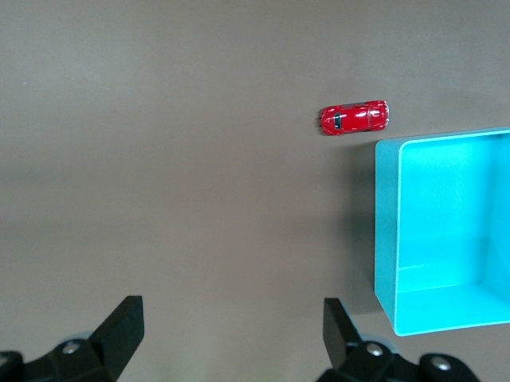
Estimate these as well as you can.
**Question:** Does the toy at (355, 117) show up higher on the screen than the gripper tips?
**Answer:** yes

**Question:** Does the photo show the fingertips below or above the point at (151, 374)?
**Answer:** above

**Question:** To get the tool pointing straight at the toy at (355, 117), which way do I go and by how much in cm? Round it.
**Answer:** right: 17 cm; up: 14 cm

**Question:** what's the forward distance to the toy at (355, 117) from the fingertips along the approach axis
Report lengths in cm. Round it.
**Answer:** 34 cm

